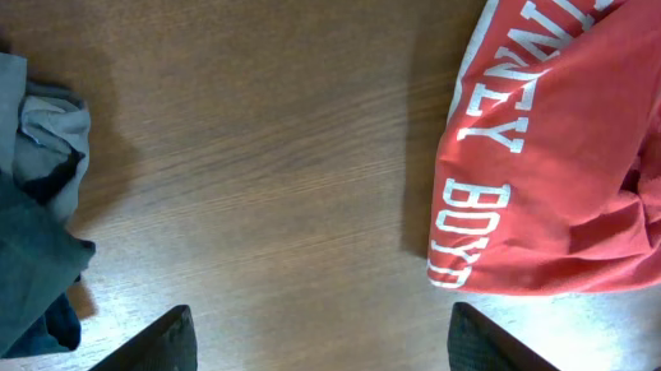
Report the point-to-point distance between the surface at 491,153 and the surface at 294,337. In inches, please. 9
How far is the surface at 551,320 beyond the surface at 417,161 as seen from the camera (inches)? 3
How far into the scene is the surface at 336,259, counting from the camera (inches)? 13
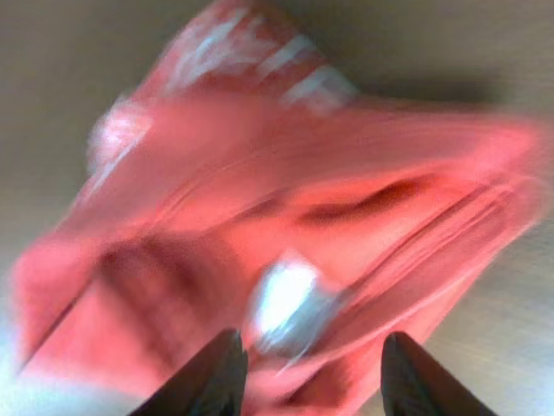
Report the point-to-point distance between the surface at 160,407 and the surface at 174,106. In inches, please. 6
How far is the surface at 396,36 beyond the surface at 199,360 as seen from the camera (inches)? 4
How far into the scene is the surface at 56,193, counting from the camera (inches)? 13
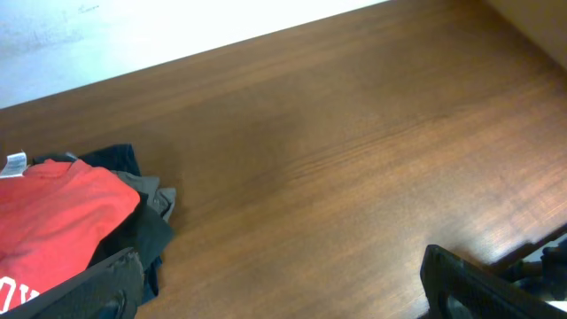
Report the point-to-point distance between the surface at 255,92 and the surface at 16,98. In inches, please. 20
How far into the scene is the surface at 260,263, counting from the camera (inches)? 20
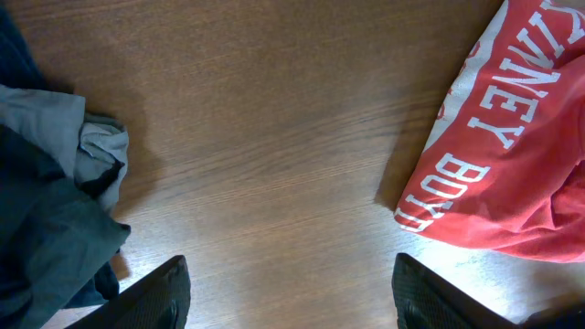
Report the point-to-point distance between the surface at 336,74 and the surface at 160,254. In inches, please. 10
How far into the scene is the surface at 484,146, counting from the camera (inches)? 11
